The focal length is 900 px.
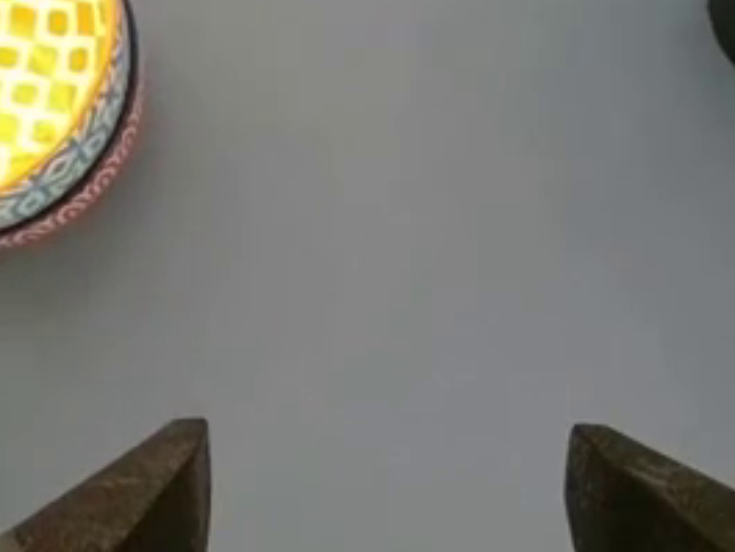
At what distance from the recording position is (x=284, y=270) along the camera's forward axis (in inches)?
13.05

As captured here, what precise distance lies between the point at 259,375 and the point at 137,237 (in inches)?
2.68

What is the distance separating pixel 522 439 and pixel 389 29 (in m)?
0.161

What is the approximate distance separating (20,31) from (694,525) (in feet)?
0.917

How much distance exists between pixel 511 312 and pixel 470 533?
82mm

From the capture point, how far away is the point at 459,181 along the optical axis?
341 millimetres

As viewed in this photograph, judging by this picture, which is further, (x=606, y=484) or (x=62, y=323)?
(x=62, y=323)

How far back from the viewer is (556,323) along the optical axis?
1.105 feet

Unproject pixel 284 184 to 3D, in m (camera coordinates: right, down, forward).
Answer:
(-0.031, -0.034, 0.336)

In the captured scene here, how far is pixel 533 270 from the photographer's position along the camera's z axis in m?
0.339

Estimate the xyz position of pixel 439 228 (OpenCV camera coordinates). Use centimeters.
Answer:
(2.6, -1.7, 33.8)

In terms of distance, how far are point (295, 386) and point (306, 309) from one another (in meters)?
0.029

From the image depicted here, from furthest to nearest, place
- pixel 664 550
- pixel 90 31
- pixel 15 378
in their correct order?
1. pixel 15 378
2. pixel 90 31
3. pixel 664 550

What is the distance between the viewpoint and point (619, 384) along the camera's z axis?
1.101ft

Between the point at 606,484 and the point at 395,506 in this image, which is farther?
the point at 395,506

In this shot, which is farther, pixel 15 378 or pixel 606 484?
pixel 15 378

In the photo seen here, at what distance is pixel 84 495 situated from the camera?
8.2cm

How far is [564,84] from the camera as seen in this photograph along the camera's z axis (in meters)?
0.350

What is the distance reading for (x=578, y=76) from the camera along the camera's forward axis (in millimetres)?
351

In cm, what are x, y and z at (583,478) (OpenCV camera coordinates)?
(2.4, 2.2, 10.1)

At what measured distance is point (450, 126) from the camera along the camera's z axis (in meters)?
0.344

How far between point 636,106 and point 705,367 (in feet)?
0.331

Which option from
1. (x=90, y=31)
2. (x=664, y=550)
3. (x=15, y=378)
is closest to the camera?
(x=664, y=550)
